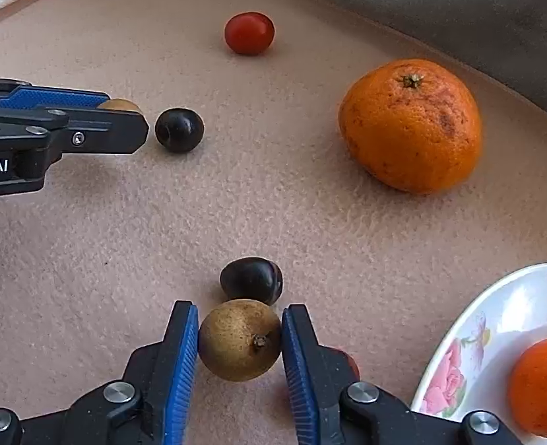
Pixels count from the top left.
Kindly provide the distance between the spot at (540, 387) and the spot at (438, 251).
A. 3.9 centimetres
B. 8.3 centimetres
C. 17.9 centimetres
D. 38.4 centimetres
B
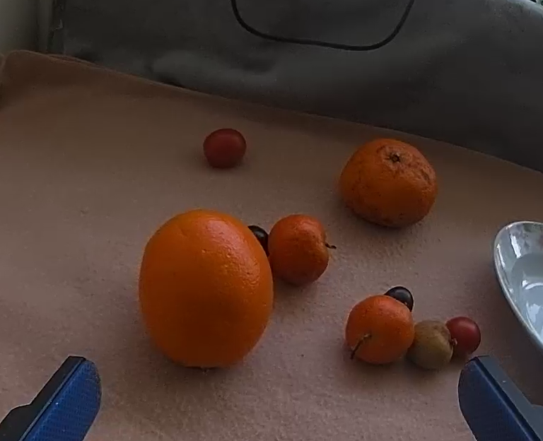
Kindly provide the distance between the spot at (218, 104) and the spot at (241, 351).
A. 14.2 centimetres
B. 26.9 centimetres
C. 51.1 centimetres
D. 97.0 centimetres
B
